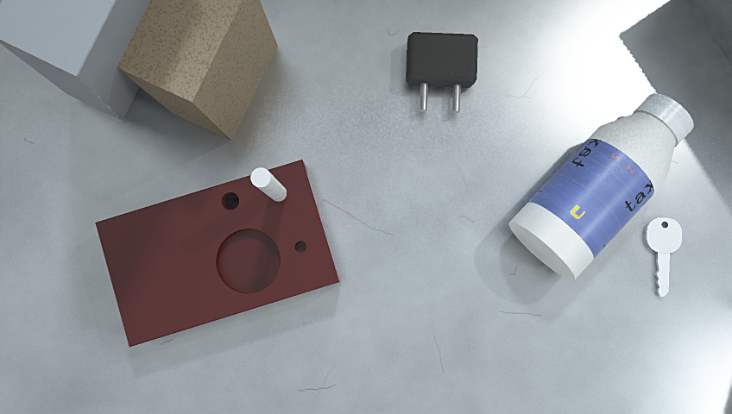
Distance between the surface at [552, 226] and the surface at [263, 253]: 15.6 cm
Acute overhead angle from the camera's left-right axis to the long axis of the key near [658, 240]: 86°
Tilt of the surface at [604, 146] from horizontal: 43°
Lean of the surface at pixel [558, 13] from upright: 90°
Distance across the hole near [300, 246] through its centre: 0.6 cm
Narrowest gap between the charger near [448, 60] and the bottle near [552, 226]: 6.4 cm
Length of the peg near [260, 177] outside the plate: 6.4 cm
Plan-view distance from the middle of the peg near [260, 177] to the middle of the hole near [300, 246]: 3.2 cm
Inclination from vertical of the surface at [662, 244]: 90°
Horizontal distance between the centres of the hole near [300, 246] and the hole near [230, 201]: 4.6 cm
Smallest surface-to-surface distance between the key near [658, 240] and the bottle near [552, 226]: 1.9 cm
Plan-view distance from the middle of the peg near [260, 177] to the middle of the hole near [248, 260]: 4.0 cm
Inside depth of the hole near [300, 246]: 0.6 cm
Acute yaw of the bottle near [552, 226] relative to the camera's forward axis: 45°
